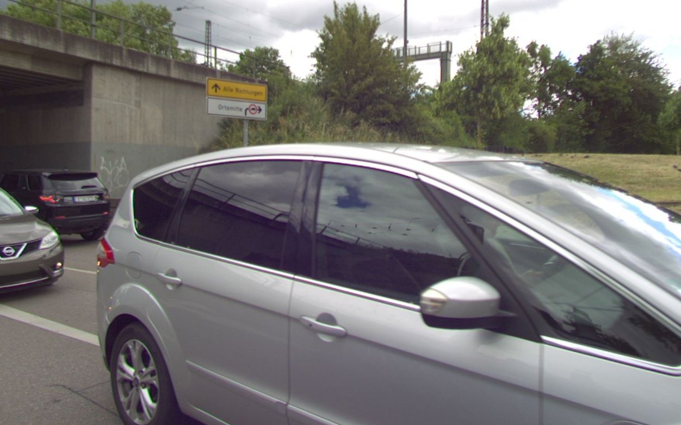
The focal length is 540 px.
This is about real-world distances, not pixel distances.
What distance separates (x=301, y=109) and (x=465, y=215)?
2192 cm

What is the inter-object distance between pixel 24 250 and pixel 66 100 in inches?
545

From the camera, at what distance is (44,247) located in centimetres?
734

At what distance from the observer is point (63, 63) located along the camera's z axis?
17.7 metres

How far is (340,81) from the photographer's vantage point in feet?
86.9

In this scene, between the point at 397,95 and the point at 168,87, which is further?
the point at 397,95

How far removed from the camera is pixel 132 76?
19.5m

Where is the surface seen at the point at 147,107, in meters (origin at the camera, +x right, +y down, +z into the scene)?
(-7.25, -3.85, 20.15)

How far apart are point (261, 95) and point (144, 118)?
6698 millimetres

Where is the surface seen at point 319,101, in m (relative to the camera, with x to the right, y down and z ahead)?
(-0.99, -5.05, 25.11)

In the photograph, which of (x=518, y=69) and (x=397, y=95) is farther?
(x=397, y=95)

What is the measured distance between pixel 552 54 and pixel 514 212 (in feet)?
184

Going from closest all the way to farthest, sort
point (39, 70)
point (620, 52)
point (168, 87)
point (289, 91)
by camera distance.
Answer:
point (39, 70)
point (168, 87)
point (289, 91)
point (620, 52)

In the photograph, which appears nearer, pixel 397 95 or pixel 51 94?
pixel 51 94

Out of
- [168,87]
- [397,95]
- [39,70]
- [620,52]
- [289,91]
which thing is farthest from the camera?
[620,52]

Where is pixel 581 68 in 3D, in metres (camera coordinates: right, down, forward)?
(24.28, -14.03, 53.60)

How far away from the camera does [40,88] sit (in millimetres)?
19543

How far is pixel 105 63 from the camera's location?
1818 cm

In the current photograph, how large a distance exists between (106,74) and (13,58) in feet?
9.63

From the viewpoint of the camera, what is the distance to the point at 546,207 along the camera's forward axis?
1.71m

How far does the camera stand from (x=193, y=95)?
21912mm

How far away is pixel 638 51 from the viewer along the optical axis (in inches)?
2342

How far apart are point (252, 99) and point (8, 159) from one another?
11410 millimetres
